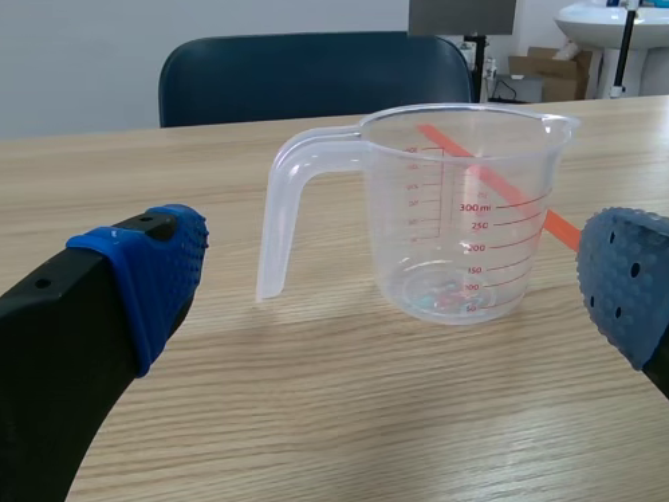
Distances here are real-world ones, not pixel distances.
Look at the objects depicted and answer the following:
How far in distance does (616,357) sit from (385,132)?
0.484 feet

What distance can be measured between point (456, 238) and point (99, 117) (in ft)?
3.23

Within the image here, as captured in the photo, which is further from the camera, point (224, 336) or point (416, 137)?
point (416, 137)

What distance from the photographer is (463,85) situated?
745mm

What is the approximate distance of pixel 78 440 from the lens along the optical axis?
0.09 metres

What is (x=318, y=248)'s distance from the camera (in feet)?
1.05

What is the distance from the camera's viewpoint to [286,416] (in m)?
0.20

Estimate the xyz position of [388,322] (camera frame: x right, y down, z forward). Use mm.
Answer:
(26, 34, 253)

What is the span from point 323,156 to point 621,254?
151 millimetres

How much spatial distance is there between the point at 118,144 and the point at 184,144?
2.76 inches

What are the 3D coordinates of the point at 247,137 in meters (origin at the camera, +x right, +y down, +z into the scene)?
(-0.091, -0.118, 0.548)

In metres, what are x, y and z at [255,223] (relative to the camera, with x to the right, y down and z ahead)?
(-0.053, -0.019, 0.357)

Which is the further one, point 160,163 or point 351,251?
point 160,163

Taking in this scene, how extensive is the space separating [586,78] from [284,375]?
2.35 m

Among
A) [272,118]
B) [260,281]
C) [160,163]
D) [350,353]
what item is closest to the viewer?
[350,353]

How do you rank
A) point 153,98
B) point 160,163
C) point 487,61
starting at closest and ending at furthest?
point 160,163
point 153,98
point 487,61

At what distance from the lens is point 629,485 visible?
17.0 centimetres

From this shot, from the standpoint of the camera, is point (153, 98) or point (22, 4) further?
point (153, 98)

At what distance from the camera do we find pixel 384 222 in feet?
0.76

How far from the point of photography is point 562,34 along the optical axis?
2.21 meters

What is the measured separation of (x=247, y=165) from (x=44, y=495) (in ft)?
1.32

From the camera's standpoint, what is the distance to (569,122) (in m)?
0.23

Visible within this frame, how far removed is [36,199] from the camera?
0.40 metres
